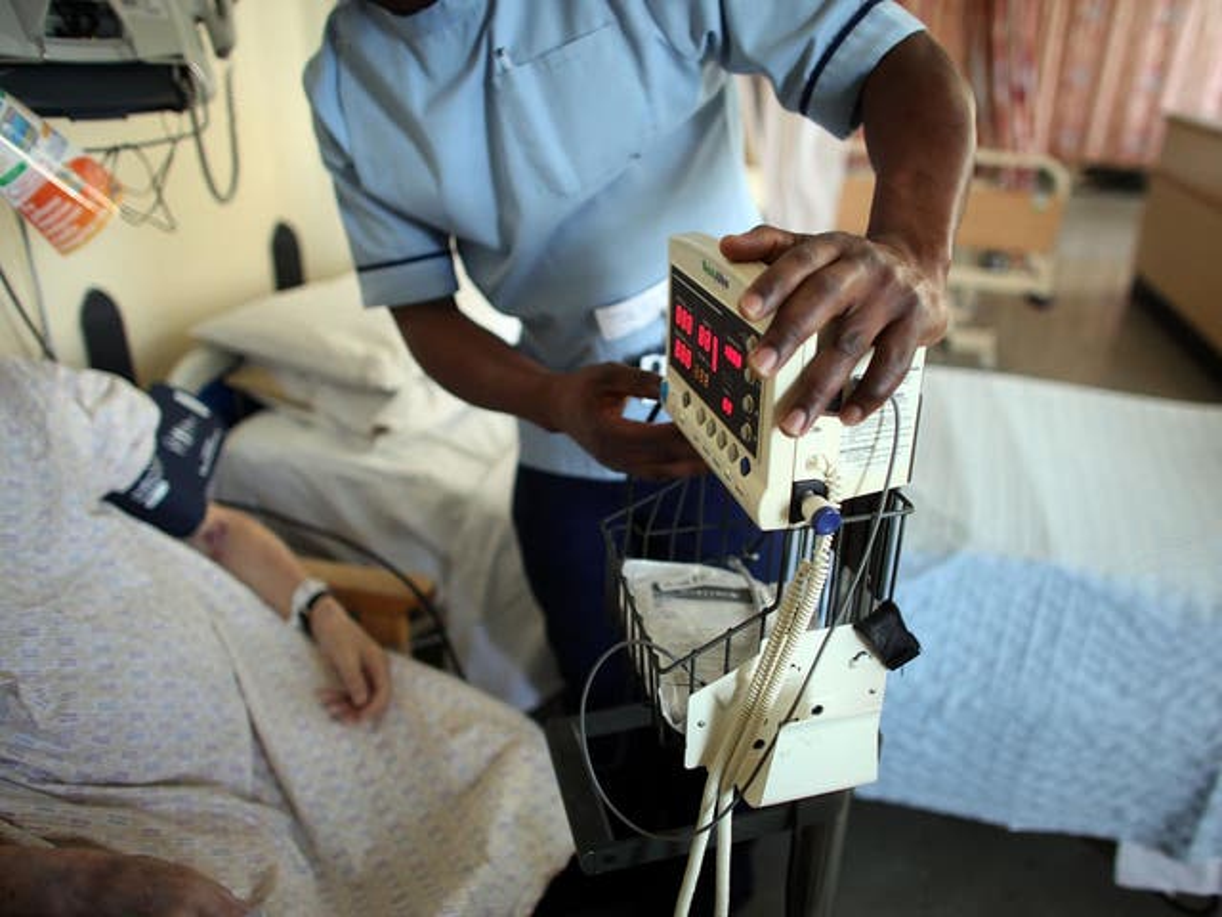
* **shallower of the white pillow at (348, 402) and the electrical cord at (762, 759):** the electrical cord
* **the wire basket z distance from camera:** 1.32 meters
* **the point at (151, 172) vs the point at (566, 151) farther:** the point at (151, 172)
* **the wire basket at (728, 575) distance from the white pillow at (348, 402):** 1.26 meters
